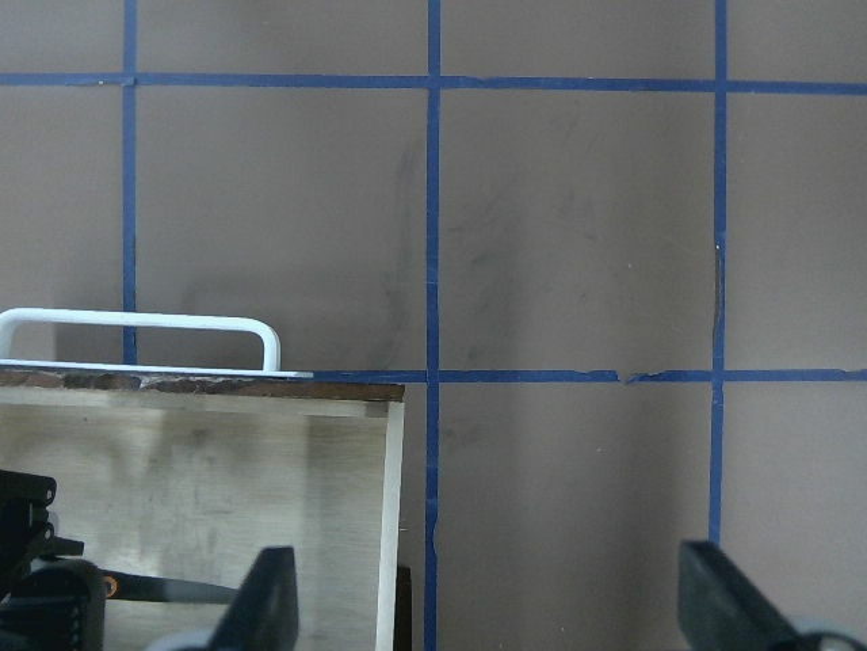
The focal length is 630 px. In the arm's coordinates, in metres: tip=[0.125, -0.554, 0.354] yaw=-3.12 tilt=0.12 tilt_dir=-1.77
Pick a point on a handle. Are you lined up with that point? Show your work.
Handle: pixel (14, 318)
Going straight down, the gripper lands at: (441, 406)
Gap right in the picture ≈ -0.253 m
Gap up in the picture ≈ 0.071 m
Picture right, in the arm's axes = (cos(yaw), sin(yaw)) = (cos(-3.12), sin(-3.12)) = (-1.000, -0.022)
Picture up, in the arm's axes = (-sin(yaw), cos(yaw)) = (0.022, -1.000)
Move = gap right × picture right + gap up × picture up = -0.253 × (-1.000, -0.022) + 0.071 × (0.022, -1.000) = (0.255, -0.065) m
Goal = tip + move = (0.125, -0.554) + (0.255, -0.065) = (0.380, -0.619) m
Length of the move = √(0.255² + (-0.065)²) = 0.263 m
Lined up (within 0.02 m)? 0.263 ≥ 0.02, so no
